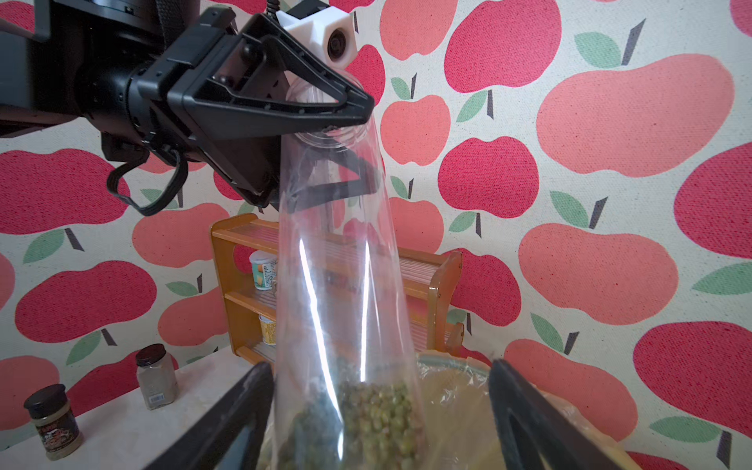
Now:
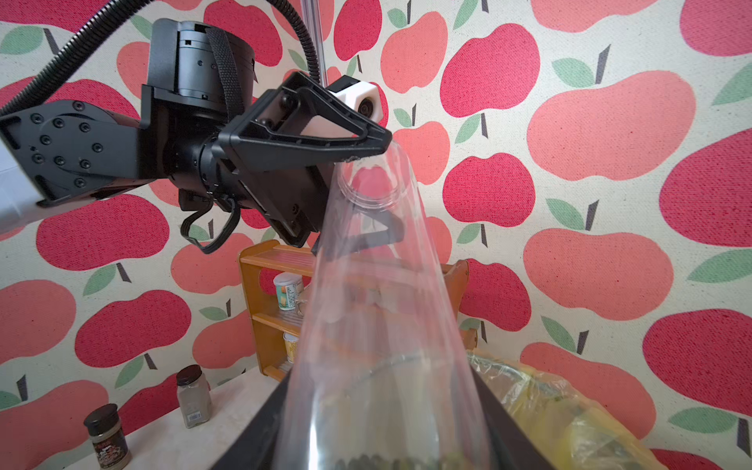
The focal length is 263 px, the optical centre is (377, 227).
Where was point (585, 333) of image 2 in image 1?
[575, 334]
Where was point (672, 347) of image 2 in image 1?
[664, 356]
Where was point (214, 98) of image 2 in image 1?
[143, 14]
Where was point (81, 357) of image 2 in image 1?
[24, 331]
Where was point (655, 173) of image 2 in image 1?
[675, 172]
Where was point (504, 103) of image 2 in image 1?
[515, 80]
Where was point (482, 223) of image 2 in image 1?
[478, 212]
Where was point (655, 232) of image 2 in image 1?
[665, 236]
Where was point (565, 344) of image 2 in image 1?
[552, 343]
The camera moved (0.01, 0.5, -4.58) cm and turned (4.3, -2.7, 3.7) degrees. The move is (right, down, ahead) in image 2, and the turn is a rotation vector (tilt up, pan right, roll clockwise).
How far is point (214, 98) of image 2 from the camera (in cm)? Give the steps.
Same point in image 1: (143, 14)
Lens distortion: small, but non-square pixels can throw off triangulation
Depth by eye ≈ 18.4 cm
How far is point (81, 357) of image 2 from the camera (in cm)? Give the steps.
Same point in image 1: (24, 331)
Lens distortion: small, but non-square pixels can throw off triangulation
Depth by eye ≈ 53.1 cm
